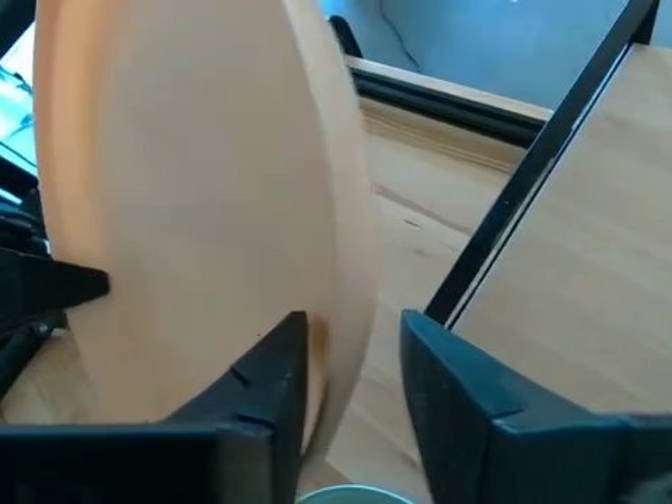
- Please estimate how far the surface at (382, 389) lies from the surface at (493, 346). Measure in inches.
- Approx. 6.8 in.
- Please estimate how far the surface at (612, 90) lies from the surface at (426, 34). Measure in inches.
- Approx. 63.0 in.
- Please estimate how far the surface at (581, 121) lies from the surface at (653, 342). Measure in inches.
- Approx. 4.8 in.
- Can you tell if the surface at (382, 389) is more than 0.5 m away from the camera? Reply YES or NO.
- NO.
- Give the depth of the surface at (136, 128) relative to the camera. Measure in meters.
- Approx. 0.187 m.
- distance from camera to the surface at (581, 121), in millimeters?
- Approx. 252 mm.
